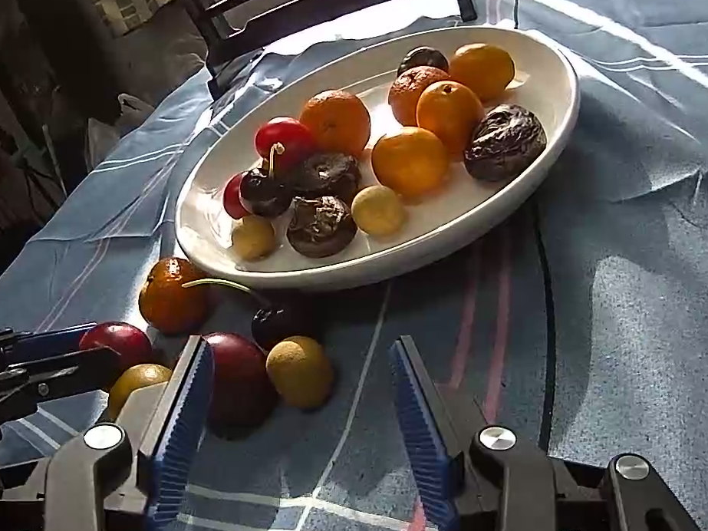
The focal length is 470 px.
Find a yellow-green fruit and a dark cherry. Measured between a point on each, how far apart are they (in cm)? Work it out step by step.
Yellow-green fruit: pixel (300, 371), depth ≈ 17.4 cm
Dark cherry: pixel (280, 321), depth ≈ 19.3 cm
Difference in the image plane ≈ 1.8 cm
Depth difference = 19.3 - 17.4 = 1.9 cm
Straight-line distance = √(difference in the image plane² + depth difference²) = √(1.8² + 1.9²) = 2.6 cm
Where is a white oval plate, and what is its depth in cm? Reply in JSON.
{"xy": [377, 267], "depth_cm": 17.8}
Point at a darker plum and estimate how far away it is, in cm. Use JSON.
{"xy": [234, 378], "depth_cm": 18.2}
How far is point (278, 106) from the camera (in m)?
0.379
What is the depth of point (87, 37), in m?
1.568
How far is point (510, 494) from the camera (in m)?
0.062
